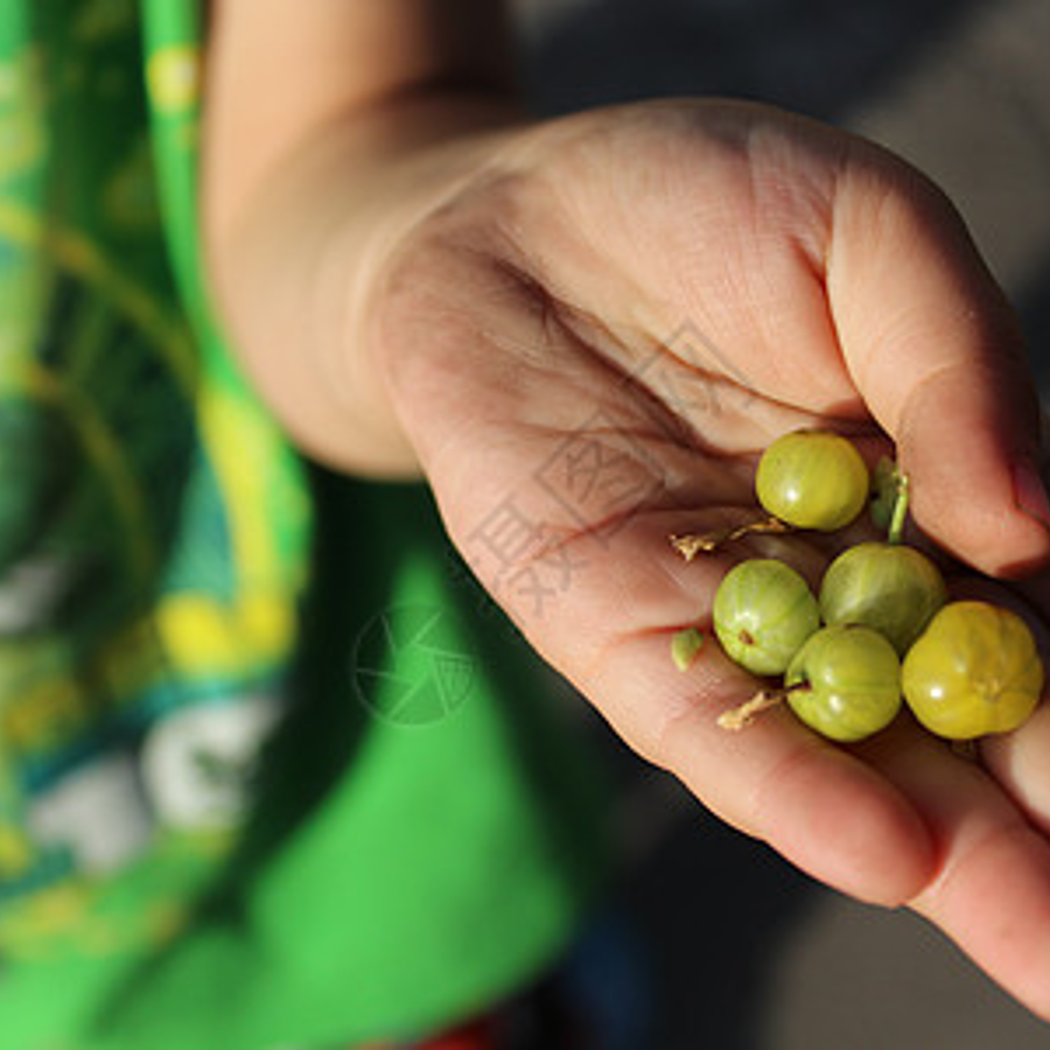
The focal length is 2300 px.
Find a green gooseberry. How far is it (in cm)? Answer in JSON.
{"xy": [974, 670], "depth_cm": 24.3}
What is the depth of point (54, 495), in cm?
32.1
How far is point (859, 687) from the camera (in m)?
0.253
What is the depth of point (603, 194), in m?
0.276
